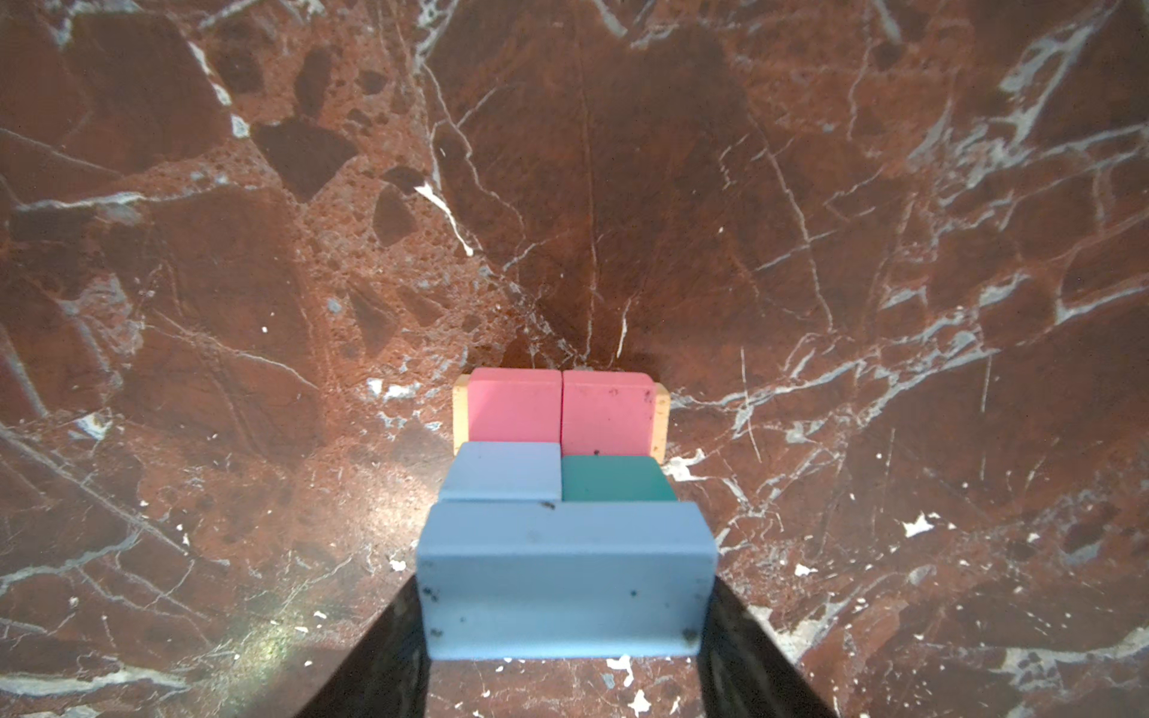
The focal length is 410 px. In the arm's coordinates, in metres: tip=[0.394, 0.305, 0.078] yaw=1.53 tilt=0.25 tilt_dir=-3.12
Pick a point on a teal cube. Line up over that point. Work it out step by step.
Teal cube: at (615, 479)
Spot straight below the gripper: (555, 593)
Offset right in the image ≈ 0.015 m
Offset up in the image ≈ 0.017 m
Image right, in the arm's axes = (cos(yaw), sin(yaw)) = (cos(1.53), sin(1.53)) = (0.041, 0.999)
Image up, in the arm's axes = (-sin(yaw), cos(yaw)) = (-0.999, 0.041)
Move = offset right × image right + offset up × image up = 0.015 × (0.041, 0.999) + 0.017 × (-0.999, 0.041) = (-0.016, 0.016) m
Target = tip + move = (0.394, 0.305) + (-0.016, 0.016) = (0.378, 0.321) m
Length of the move = √((-0.016)² + 0.016²) = 0.023 m
Lined up before the move (within 0.02 m)? 0.023 ≥ 0.02, so no
